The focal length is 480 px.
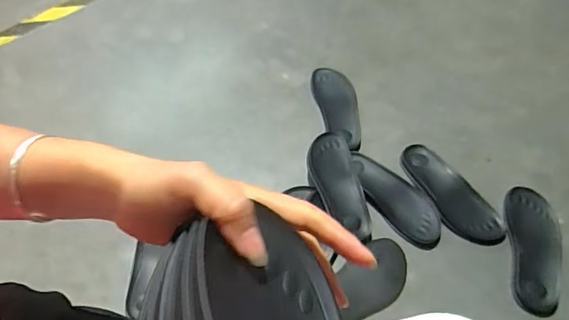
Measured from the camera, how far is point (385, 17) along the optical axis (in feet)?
3.90

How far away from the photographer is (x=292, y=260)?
270 mm

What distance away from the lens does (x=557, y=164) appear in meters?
1.00

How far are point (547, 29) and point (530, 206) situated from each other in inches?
20.23

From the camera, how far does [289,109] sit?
1.06 meters

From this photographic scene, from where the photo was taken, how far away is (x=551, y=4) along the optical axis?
1225mm

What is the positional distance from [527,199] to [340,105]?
398 mm

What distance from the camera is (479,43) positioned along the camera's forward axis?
1143 millimetres

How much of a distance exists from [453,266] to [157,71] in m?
0.76

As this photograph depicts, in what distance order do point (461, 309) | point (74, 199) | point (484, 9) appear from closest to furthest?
1. point (74, 199)
2. point (461, 309)
3. point (484, 9)

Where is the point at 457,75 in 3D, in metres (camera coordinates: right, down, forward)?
(0.391, -0.194, 1.104)

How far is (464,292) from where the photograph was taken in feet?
2.82

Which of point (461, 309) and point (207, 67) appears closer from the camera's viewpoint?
point (461, 309)

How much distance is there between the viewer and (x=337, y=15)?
1.20m

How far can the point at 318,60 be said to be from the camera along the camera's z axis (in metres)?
1.11

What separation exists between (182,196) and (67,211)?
0.10 m

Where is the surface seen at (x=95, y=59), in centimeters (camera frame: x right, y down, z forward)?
(-45.4, -24.1, 110.4)

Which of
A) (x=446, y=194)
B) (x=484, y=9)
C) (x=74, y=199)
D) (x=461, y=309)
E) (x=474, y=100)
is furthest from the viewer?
(x=484, y=9)

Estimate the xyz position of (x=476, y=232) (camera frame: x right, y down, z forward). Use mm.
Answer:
(348, 130, 901)

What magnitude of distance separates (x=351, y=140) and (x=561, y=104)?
47.8cm

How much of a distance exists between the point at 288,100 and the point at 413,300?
1.579 feet

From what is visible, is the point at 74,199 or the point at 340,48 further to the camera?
the point at 340,48
